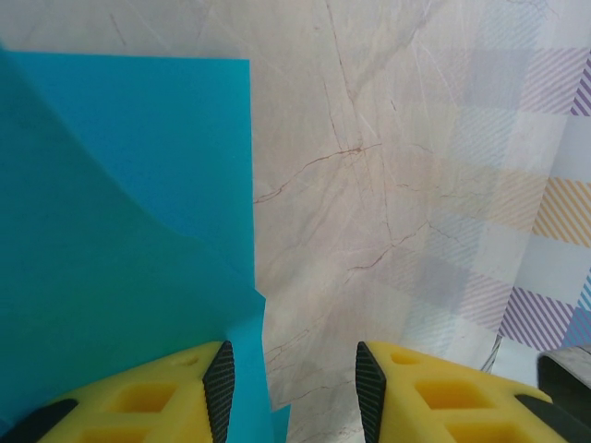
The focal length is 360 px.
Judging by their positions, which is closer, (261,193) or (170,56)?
(170,56)

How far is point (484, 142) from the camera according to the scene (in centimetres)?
21.6

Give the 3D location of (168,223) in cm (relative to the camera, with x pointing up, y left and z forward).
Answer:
(0.0, 2.4, 7.0)

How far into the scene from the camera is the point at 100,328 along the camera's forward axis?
6.5 centimetres

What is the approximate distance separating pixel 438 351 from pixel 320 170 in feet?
0.774

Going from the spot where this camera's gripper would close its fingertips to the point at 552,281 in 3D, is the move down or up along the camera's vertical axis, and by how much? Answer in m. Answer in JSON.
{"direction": "down", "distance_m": 0.052}

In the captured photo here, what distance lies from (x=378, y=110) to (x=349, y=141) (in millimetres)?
18

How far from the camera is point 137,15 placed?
58mm

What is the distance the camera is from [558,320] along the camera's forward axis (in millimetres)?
527

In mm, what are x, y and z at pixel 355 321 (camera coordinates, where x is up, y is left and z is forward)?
(-41, -28, 152)

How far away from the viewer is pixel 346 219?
0.123 m

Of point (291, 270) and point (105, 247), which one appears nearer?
point (105, 247)

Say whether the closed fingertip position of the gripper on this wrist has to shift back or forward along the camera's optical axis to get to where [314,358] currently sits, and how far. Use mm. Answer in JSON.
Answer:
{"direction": "forward", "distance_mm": 41}

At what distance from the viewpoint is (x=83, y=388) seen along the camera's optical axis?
0.066 metres

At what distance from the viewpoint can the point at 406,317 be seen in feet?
0.654

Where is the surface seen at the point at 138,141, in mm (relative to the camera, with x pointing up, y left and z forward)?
(14, 26, 62)

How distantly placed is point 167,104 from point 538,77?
0.311m

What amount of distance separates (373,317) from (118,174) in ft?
0.437

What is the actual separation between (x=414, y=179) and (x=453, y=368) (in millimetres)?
98

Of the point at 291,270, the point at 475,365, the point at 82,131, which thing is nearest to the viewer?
the point at 82,131

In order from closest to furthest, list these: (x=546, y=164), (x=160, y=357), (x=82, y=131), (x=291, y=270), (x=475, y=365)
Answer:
(x=82, y=131) → (x=160, y=357) → (x=291, y=270) → (x=546, y=164) → (x=475, y=365)

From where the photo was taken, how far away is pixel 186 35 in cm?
6.5

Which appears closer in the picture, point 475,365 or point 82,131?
point 82,131

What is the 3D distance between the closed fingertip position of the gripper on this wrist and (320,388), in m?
0.062

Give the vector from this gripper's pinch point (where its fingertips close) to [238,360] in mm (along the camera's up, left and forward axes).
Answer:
(-2, 15, 6)

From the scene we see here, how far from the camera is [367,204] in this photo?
13.1cm

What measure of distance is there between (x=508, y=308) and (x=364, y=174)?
57.0 cm
